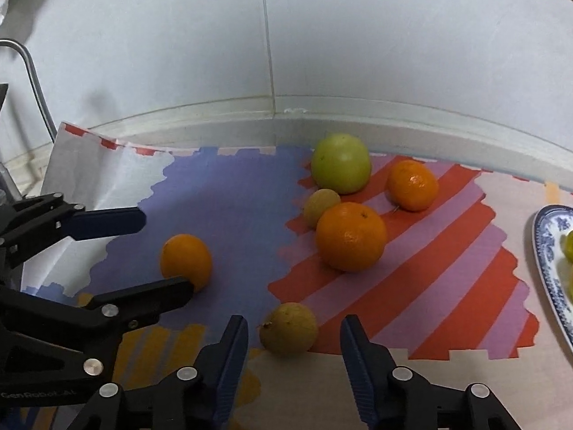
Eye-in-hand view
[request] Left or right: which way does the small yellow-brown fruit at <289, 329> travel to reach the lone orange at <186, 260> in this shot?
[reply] left
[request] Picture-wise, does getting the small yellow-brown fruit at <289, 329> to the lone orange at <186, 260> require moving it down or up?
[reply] up
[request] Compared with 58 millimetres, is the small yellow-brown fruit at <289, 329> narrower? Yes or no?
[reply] Yes.
